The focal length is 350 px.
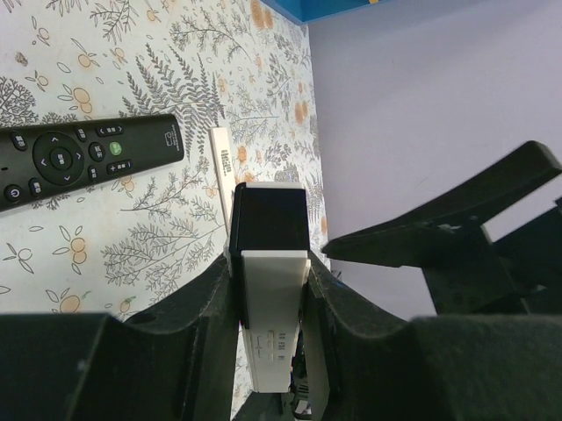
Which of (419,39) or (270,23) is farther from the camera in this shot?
(419,39)

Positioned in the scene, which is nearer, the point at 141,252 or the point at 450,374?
the point at 450,374

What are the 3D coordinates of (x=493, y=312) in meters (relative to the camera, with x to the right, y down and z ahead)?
(0.120, 0.054, 0.186)

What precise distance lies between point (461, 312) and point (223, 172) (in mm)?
253

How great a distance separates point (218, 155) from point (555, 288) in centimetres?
28.8

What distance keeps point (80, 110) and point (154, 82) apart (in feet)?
0.262

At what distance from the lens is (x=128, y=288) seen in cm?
24.8

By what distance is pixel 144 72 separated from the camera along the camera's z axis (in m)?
0.271

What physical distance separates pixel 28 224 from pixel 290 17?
53.0 centimetres

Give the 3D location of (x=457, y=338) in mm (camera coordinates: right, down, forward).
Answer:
(17, 12, 32)

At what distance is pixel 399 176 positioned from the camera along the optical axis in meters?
0.713

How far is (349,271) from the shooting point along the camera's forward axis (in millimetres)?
812

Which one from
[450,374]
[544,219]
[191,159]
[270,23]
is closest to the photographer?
[450,374]

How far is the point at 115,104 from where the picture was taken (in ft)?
0.801

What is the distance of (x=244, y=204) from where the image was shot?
0.345ft

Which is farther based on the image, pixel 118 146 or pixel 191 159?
pixel 191 159

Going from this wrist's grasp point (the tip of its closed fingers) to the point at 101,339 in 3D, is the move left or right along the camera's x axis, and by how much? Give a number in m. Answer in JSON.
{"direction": "left", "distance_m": 0.016}

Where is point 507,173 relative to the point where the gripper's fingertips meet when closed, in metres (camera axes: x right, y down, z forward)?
(0.119, -0.038, 0.023)

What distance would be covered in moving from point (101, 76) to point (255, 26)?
11.40 inches

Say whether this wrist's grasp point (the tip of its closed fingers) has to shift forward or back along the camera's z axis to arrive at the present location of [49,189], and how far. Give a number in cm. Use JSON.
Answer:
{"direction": "forward", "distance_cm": 3.6}

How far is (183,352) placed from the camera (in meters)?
0.052

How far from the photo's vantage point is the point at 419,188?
27.64 inches

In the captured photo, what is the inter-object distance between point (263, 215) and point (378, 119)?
2.194ft

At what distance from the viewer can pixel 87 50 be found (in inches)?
8.85

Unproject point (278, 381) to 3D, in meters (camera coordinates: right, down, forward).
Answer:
(0.002, 0.090, 0.184)

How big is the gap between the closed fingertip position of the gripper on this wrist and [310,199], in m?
0.503

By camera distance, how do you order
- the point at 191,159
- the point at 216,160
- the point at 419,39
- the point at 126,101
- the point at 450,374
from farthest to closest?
the point at 419,39, the point at 216,160, the point at 191,159, the point at 126,101, the point at 450,374
